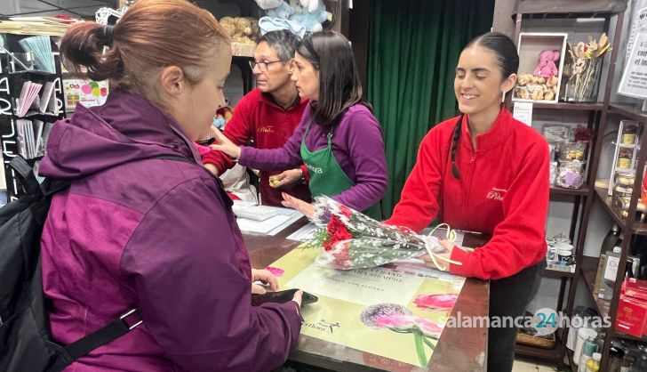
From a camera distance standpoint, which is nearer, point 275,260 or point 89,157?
point 89,157

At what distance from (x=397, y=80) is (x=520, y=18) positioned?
1091 millimetres

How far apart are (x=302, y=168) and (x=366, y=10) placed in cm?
157

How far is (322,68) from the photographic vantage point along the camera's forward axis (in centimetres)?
182

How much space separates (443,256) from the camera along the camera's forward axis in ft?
4.25

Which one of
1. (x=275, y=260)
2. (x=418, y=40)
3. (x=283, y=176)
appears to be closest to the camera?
(x=275, y=260)

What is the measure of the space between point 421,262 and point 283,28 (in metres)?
1.43

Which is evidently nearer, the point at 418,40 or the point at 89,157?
the point at 89,157

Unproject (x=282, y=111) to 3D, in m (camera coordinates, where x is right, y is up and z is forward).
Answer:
(-0.21, 0.37, 2.32)

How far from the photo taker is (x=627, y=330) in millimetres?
2061

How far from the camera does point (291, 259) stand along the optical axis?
1384 mm

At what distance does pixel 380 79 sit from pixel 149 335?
9.28 ft

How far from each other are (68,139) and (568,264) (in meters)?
2.49

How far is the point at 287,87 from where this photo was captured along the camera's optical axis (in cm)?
226

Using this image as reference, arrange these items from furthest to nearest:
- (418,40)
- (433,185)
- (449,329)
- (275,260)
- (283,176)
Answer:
(418,40) → (283,176) → (433,185) → (275,260) → (449,329)

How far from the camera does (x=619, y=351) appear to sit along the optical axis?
2178mm

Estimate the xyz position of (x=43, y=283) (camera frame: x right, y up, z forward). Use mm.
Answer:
(-469, -163, 779)

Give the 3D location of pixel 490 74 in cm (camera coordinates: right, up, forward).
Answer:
(55, 37, 153)

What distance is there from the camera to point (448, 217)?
5.59ft

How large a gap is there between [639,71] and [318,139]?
148cm

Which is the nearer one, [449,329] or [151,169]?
[151,169]

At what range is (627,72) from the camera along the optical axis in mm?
2174

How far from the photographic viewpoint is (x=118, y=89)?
85 centimetres
